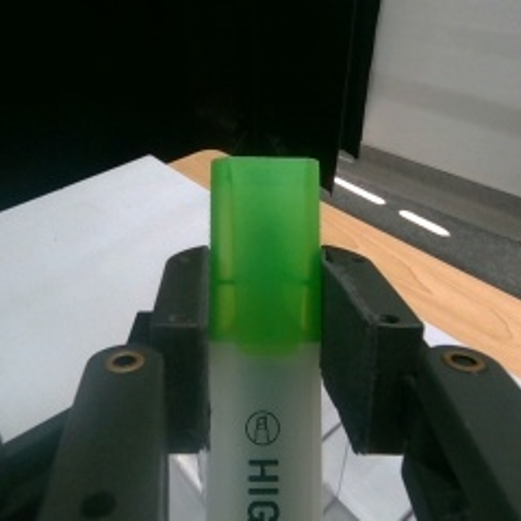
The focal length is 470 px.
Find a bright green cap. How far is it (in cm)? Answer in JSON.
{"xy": [263, 187], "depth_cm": 9.3}
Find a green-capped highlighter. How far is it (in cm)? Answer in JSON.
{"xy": [265, 446], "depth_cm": 8.9}
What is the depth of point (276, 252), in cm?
9.3
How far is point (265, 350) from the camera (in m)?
0.09
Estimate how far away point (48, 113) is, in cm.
104.3
